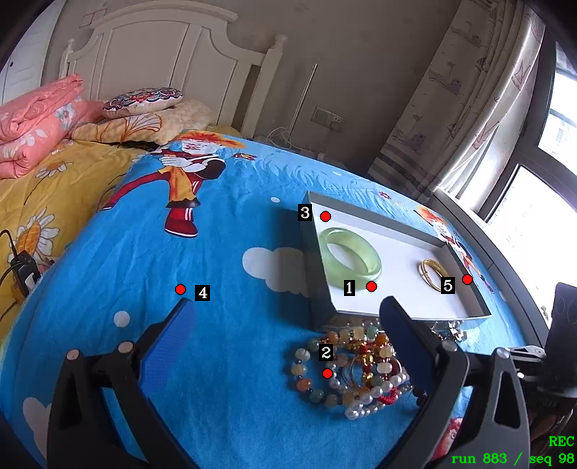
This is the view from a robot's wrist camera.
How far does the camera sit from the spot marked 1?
The camera is 8.5 inches from the spot marked 1.
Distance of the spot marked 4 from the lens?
I'd estimate 5.8 inches.
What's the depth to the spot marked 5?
Its depth is about 10.7 inches.
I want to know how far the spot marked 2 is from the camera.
About 5.2 inches from the camera.
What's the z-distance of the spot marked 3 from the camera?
It's about 11.2 inches away.
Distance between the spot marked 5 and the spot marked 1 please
Approximately 8.5 inches.
